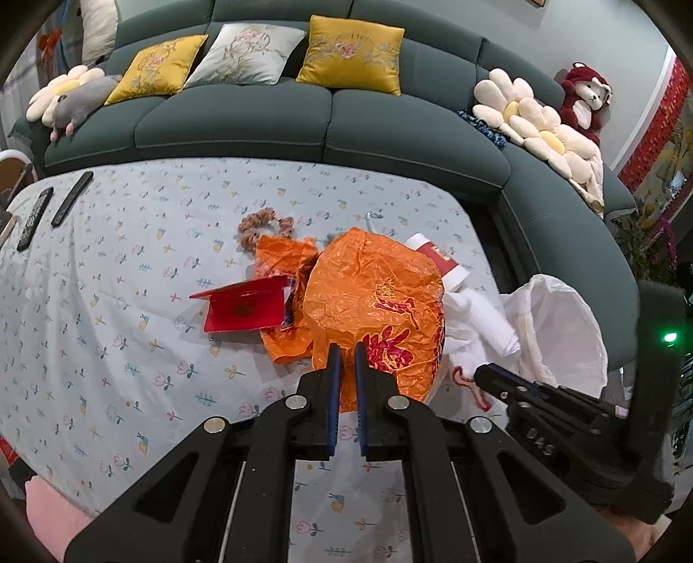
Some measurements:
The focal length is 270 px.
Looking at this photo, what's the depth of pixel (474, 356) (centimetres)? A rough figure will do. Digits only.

20

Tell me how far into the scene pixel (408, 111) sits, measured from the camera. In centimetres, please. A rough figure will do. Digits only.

83

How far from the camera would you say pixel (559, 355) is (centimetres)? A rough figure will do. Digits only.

41

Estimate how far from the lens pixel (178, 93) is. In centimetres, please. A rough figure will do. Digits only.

72

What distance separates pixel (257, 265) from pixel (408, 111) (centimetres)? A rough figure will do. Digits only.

87

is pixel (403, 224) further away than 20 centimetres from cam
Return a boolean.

true

